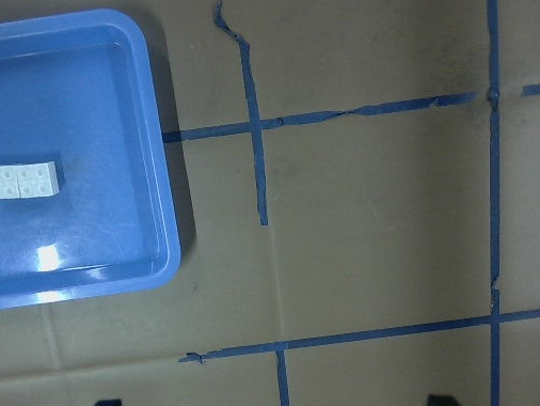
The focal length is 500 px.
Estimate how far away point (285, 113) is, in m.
0.488
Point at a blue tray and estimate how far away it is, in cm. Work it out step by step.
Pixel: (51, 89)
Edges: (1, 25), (37, 302)
Size in pixels = √((37 - 1)² + (302 - 25)²) = 279 px
Real size ≈ 26.2 cm
Distance from the camera = focal length × real size / size in pixels = 500 × 26.2 / 279 = 47.0 cm
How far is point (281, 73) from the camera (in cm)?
47.9
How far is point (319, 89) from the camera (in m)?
0.483
